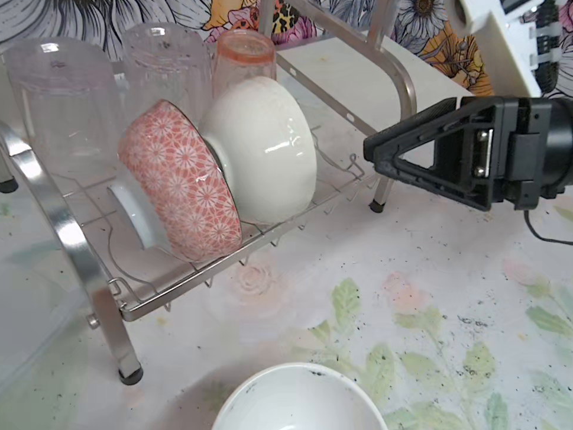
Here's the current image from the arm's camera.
Placing a thin print of this photo face down on a lightbox and looking down through the paper, which side would the pink patterned bowl at [162, 151] appear on: left or right?
Right.

Is it true that the pink patterned bowl at [162, 151] is anywhere but the left half of the image?
No.

